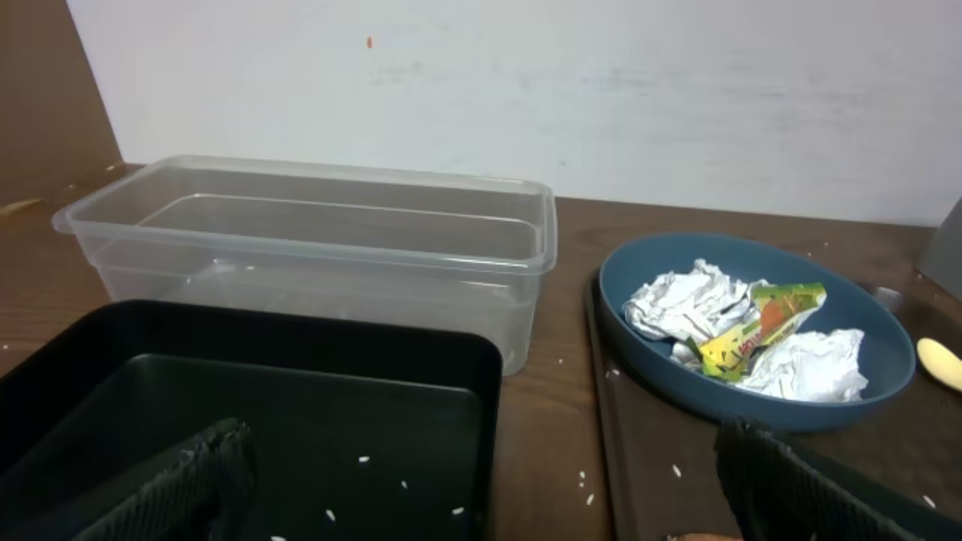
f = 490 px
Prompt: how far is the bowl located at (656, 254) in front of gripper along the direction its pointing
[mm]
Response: 308

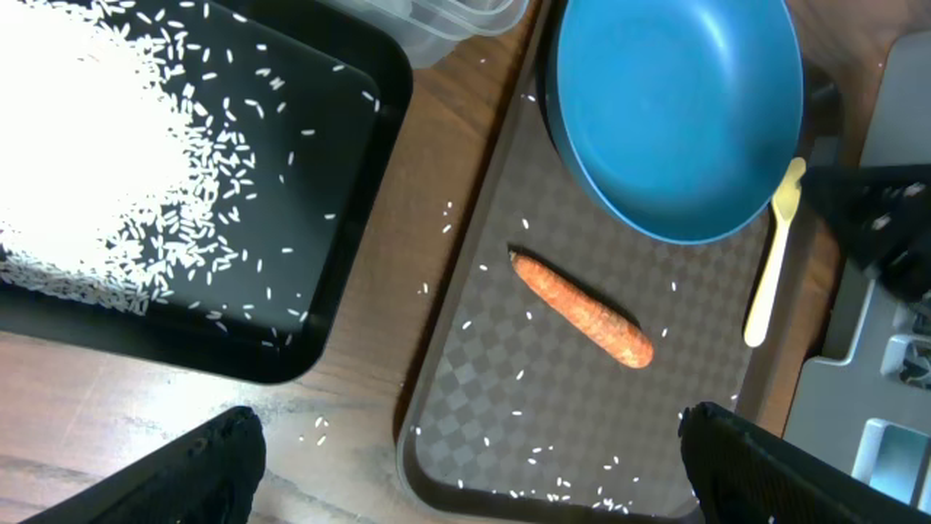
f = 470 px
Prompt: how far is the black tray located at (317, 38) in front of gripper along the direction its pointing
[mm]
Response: 210

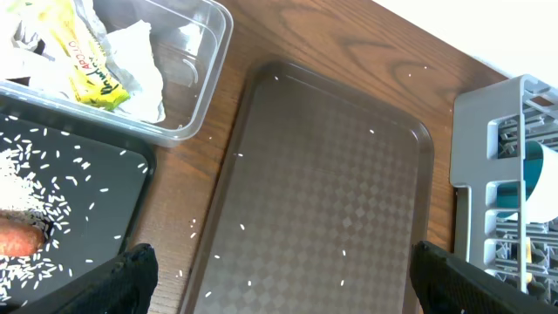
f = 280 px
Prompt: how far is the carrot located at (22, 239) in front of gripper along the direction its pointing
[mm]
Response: 108

